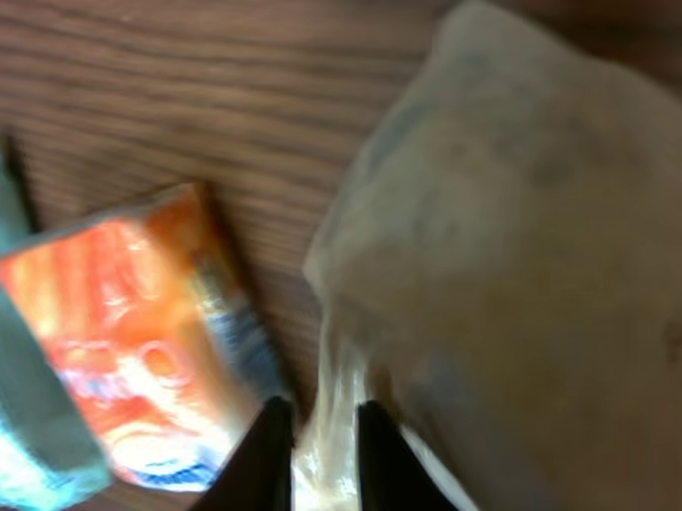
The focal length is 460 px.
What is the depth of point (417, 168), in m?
0.085
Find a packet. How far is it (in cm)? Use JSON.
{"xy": [121, 284], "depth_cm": 9.5}
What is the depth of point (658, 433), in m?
0.082
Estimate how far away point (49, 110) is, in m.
0.120
